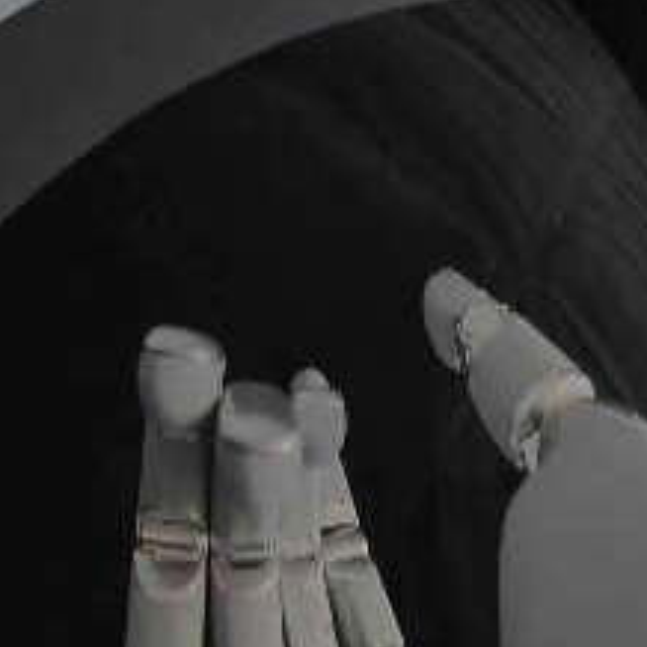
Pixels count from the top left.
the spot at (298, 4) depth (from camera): 37.0 centimetres
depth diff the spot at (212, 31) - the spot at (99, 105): 4.4 centimetres
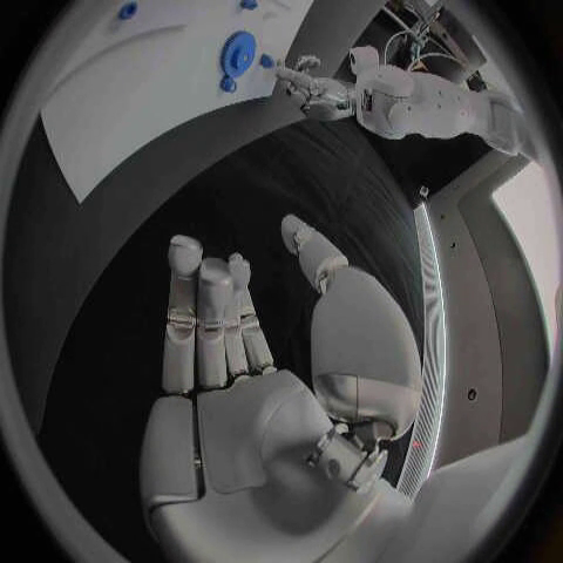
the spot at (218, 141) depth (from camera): 26.3 centimetres
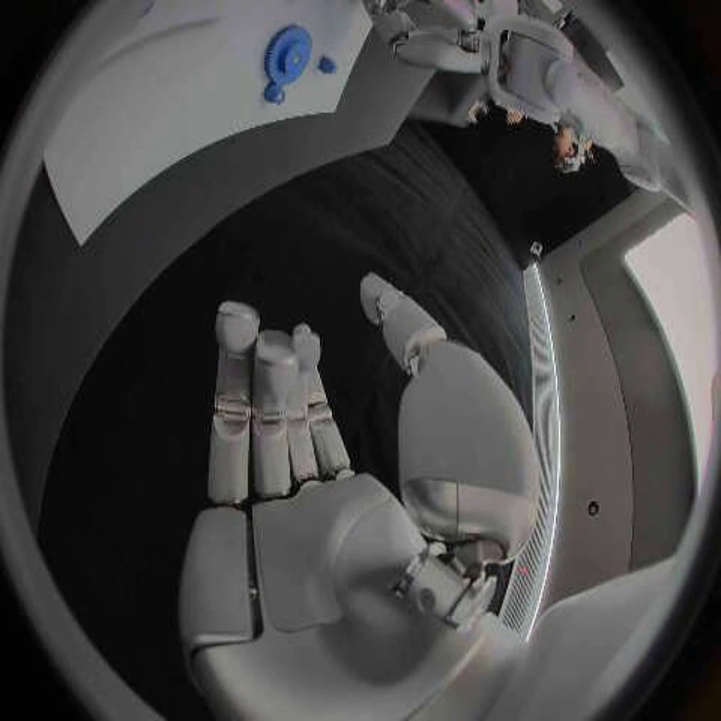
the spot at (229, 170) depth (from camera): 18.9 centimetres
